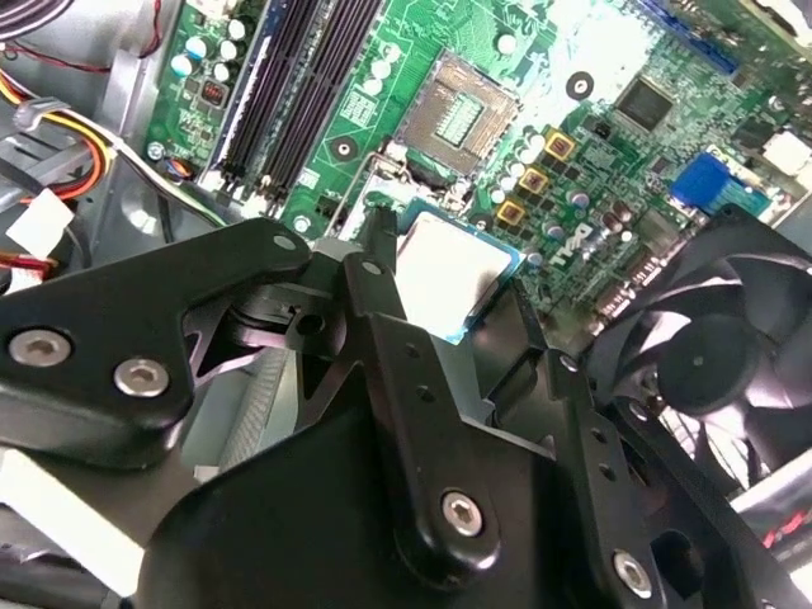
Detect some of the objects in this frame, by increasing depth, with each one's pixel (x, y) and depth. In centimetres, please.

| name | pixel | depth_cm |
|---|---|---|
| black cooling fan | [722, 339] | 16.7 |
| multicolored wire bundle | [104, 145] | 20.8 |
| green motherboard | [561, 131] | 22.3 |

